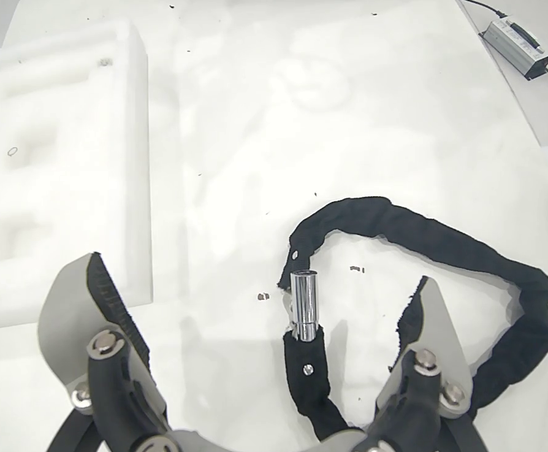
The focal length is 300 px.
From the look of it, the surface at [273, 49] is 358 millimeters from the camera.
From the look of it, the surface at [352, 36] is 363 millimeters from the camera.
From the look of it, the grey oblong power brick at [515, 48] is 1137 millimeters from the camera.
From the look of it, the surface at [528, 448] is 178 millimeters from the camera.
From the look of it, the surface at [360, 65] is 342 millimeters from the camera.
From the look of it, the surface at [18, 413] is 199 millimeters from the camera.
Measured from the camera, the surface at [158, 111] is 325 millimeters away.
Relative to the camera, the surface at [270, 231] sits at a depth of 261 millimeters.
